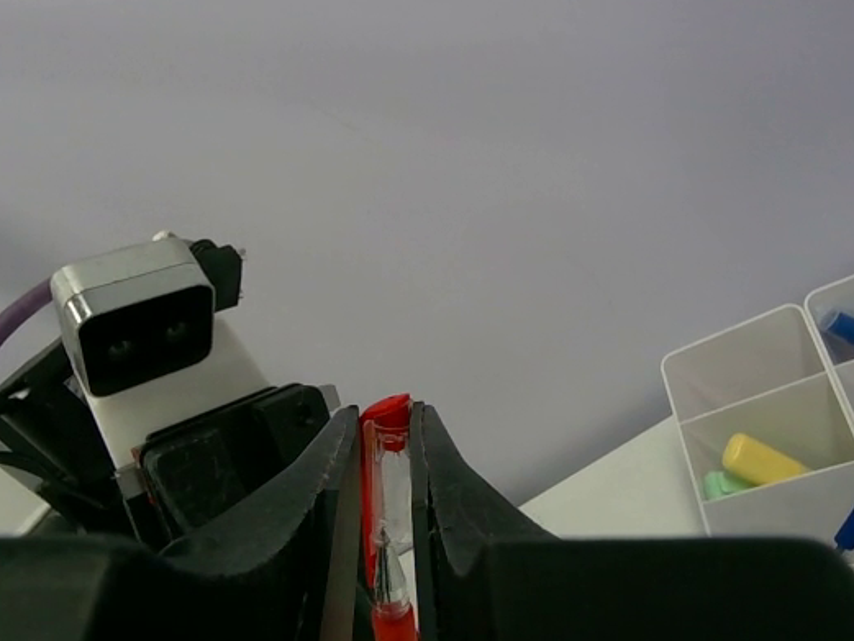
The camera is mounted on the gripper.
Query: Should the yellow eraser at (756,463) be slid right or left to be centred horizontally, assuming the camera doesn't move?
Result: Left.
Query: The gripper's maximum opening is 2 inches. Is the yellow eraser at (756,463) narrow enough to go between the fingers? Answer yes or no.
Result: Yes.
